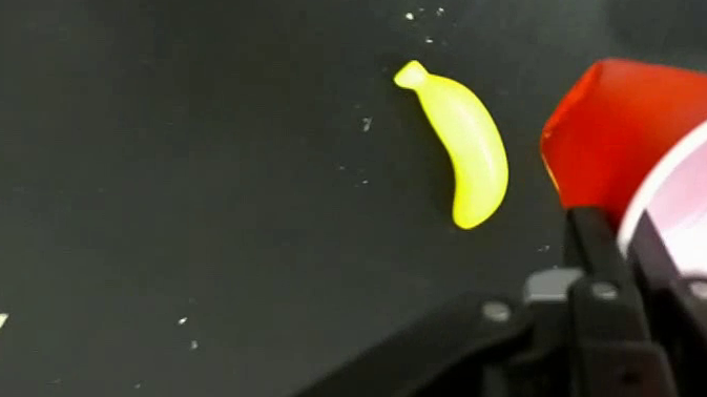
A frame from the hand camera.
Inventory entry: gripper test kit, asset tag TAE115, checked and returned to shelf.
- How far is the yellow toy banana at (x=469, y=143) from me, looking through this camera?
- 15.7 inches
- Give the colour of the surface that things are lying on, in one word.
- Black
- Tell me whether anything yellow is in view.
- Yes, there is a yellow toy banana.
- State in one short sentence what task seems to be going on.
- The gripper seems to be handling a red cup near a toy banana.
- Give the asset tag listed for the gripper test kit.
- TAE115
